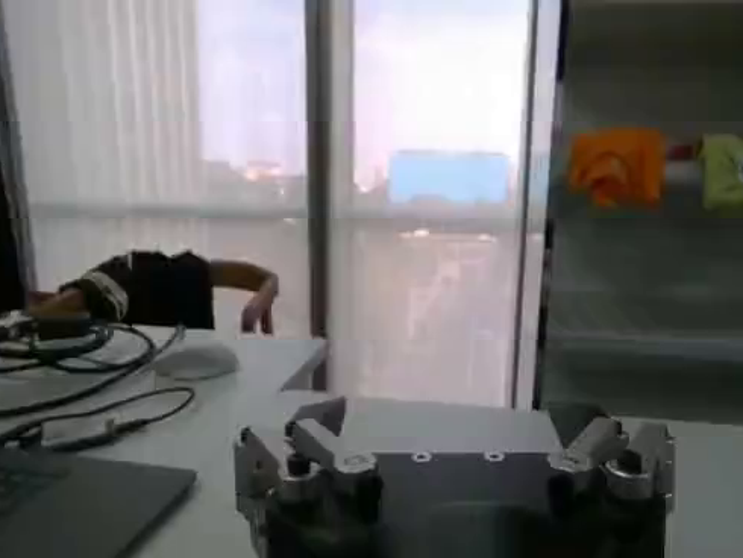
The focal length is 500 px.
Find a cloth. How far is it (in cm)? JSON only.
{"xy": [617, 155], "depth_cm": 99.5}
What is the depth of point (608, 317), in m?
1.20
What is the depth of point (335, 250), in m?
1.76
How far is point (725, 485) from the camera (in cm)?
42.7
